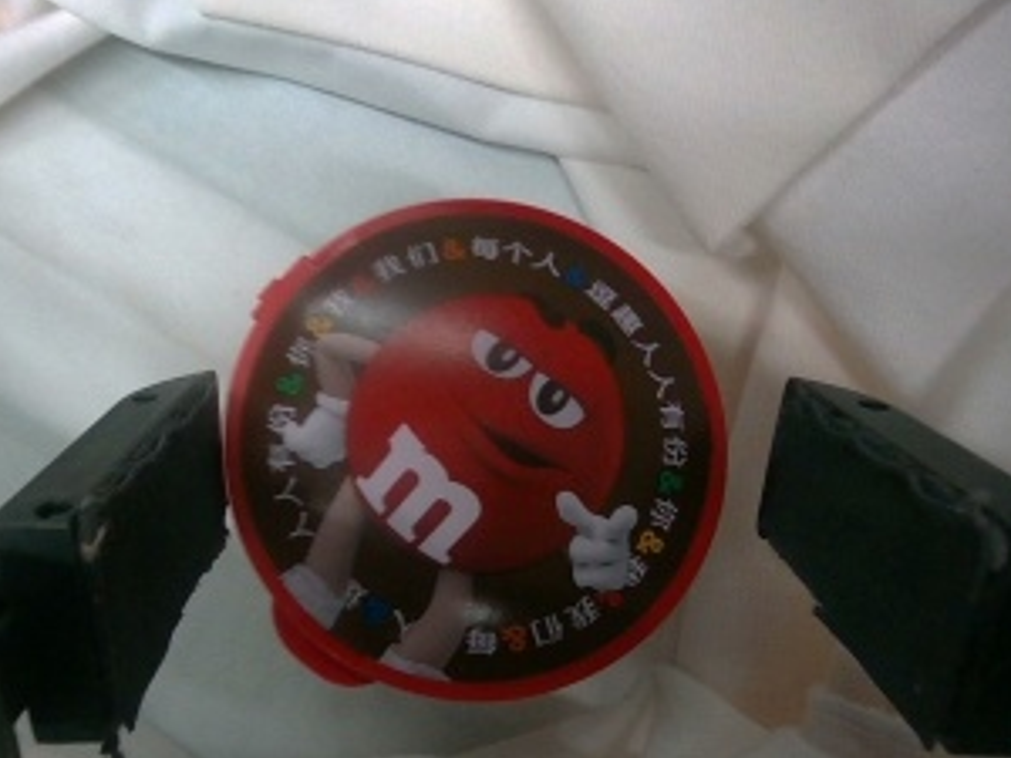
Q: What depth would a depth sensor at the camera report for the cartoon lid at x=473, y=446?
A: 8.6 cm.
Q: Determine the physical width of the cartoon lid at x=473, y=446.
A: 5.9 cm.
